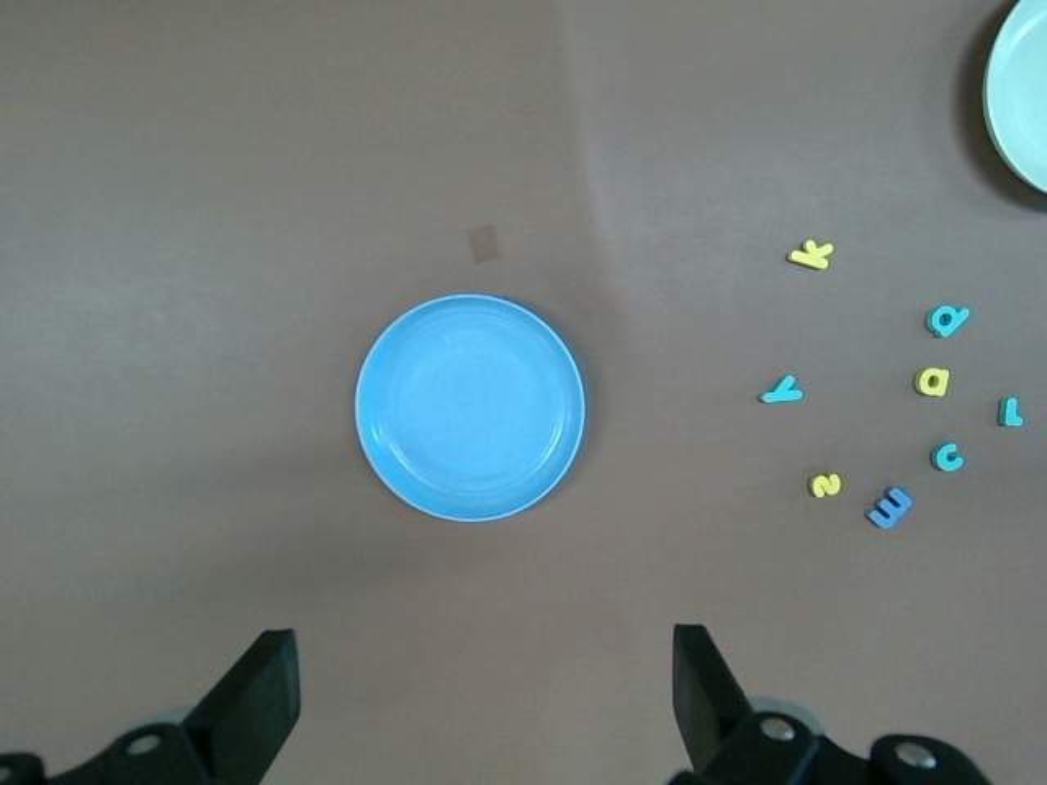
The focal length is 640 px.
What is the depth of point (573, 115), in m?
0.540
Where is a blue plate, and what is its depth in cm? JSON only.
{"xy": [470, 399], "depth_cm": 56.2}
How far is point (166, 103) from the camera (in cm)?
53.7
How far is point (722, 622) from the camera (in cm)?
59.3
